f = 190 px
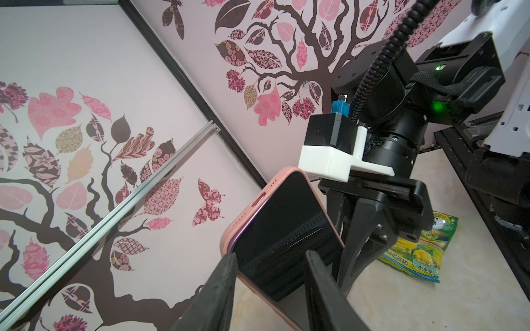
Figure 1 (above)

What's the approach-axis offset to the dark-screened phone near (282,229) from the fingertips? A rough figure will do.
1 in along the approach axis.
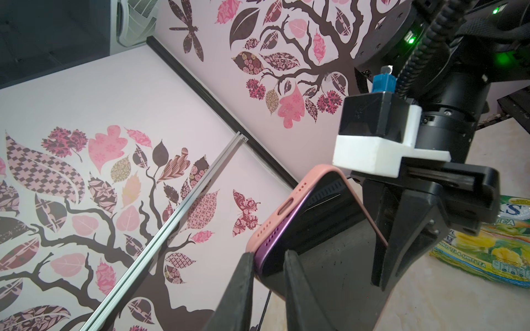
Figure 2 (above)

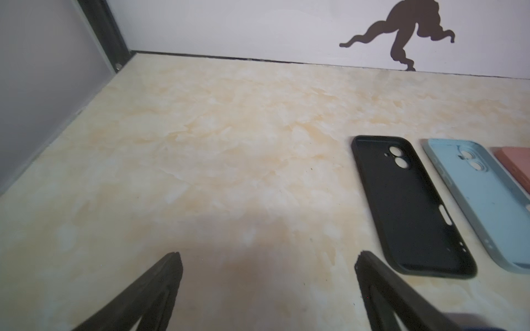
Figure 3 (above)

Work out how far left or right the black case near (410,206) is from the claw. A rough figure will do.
It's 6 in right.
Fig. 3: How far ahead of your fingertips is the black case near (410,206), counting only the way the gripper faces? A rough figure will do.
Around 3 in forward.
